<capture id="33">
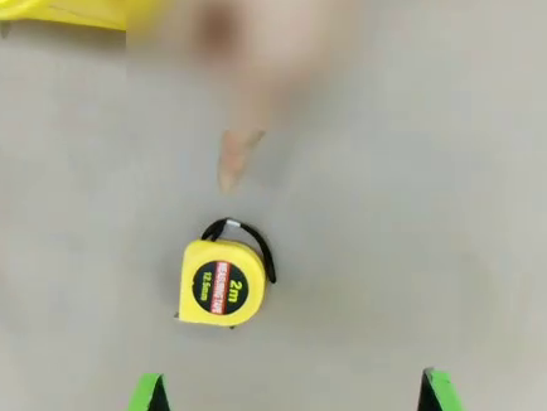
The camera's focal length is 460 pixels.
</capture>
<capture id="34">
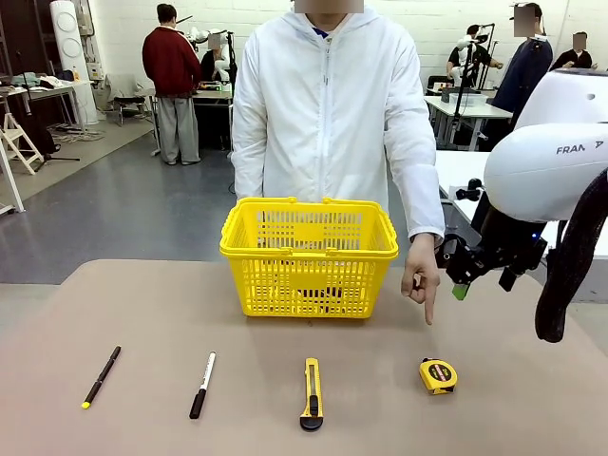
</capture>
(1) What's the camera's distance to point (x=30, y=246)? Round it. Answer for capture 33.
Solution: About 0.33 m from the camera.
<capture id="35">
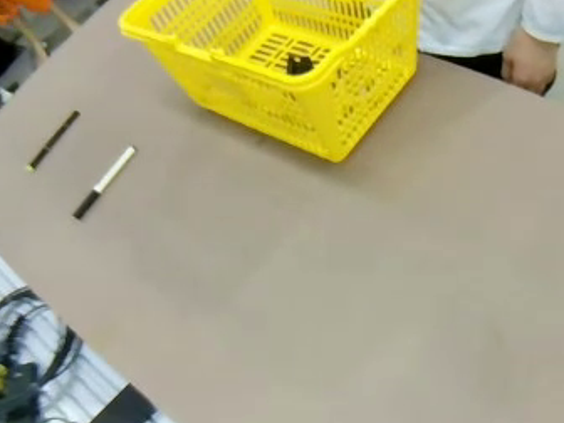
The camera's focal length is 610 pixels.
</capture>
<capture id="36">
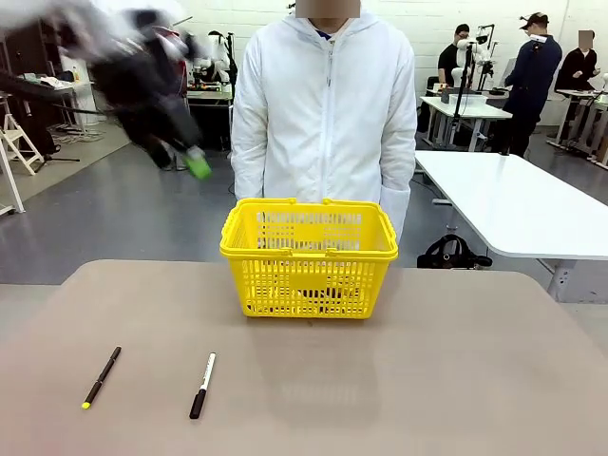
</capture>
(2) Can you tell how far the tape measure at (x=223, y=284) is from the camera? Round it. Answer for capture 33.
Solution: I'd estimate 0.30 m.
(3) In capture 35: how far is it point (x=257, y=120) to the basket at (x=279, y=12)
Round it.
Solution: Around 0.24 m.
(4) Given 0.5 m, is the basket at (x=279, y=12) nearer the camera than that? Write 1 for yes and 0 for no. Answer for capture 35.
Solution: 0
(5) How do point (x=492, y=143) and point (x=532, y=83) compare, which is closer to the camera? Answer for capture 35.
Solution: Point (x=492, y=143), it seems.
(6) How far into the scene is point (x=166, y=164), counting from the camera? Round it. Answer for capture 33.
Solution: Point (x=166, y=164) sits about 0.32 m away.
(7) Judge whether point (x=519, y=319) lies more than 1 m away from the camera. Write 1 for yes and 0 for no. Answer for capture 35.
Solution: 0
